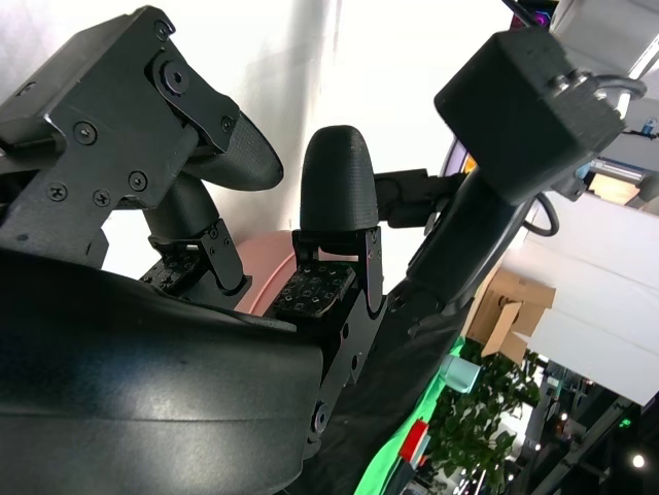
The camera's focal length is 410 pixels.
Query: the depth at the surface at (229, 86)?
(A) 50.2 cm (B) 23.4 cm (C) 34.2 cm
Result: (B)
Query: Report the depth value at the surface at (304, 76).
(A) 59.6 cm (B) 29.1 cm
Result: (B)
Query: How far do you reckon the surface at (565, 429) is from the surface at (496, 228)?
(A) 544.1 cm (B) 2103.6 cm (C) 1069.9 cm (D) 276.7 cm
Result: (A)
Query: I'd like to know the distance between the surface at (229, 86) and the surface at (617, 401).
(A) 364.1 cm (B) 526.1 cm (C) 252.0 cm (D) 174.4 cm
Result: (B)
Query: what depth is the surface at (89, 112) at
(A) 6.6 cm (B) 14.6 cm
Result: (A)
